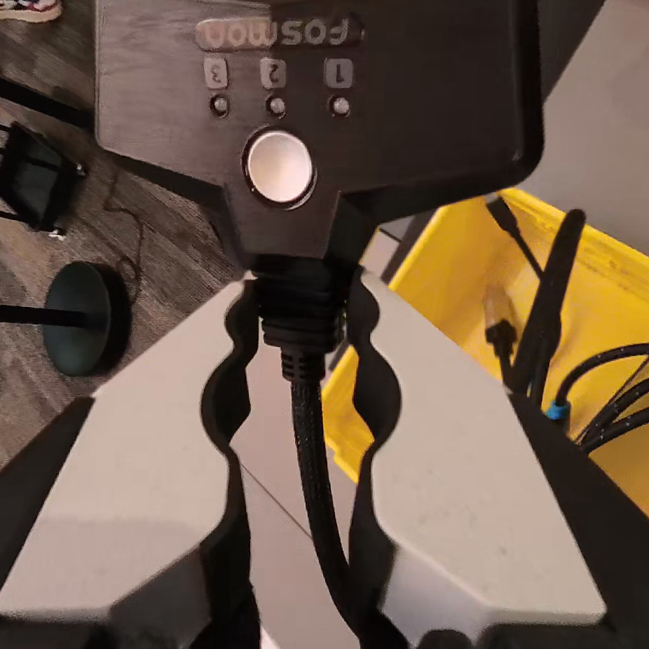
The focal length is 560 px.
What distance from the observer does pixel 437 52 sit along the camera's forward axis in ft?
0.37

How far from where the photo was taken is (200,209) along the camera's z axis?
154.8 centimetres

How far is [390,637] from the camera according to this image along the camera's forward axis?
0.31m

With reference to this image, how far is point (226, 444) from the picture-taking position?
8.8 centimetres

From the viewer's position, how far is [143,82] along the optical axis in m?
0.13

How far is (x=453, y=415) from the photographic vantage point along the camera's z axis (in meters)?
0.09

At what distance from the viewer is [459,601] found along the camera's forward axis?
0.209 feet
